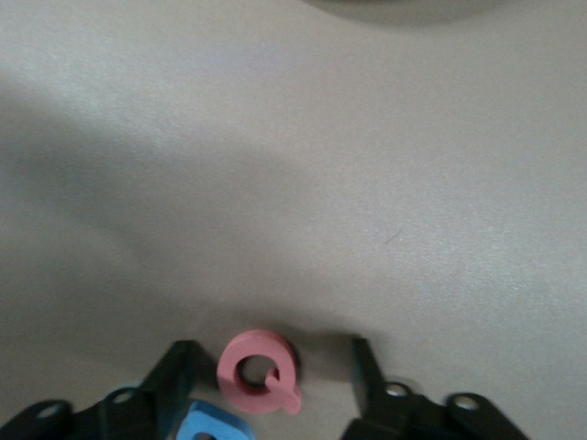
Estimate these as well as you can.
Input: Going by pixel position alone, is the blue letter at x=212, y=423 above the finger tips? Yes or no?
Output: No
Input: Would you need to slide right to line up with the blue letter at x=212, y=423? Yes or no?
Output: No
